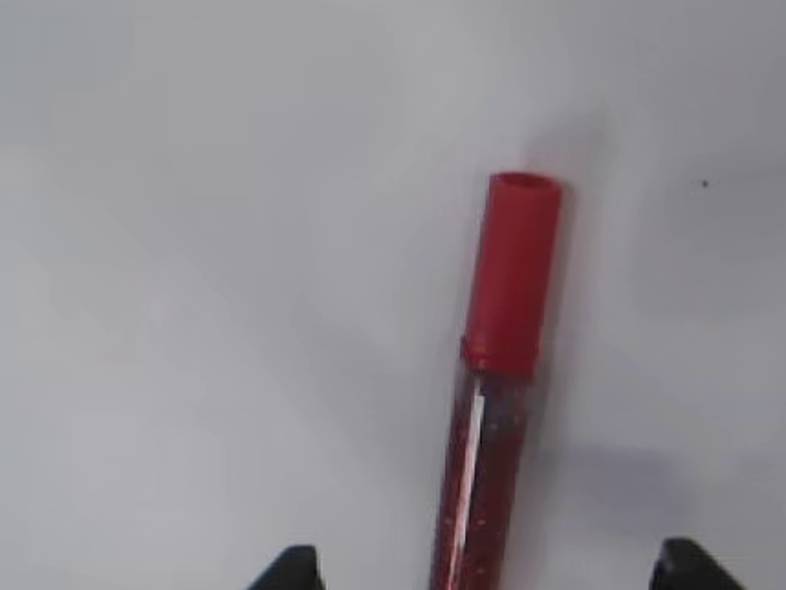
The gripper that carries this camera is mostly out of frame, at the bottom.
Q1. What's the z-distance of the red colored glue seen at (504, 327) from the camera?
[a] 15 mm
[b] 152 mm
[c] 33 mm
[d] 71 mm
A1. b

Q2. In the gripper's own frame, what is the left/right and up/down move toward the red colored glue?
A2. 5 mm to the right and 18 mm up

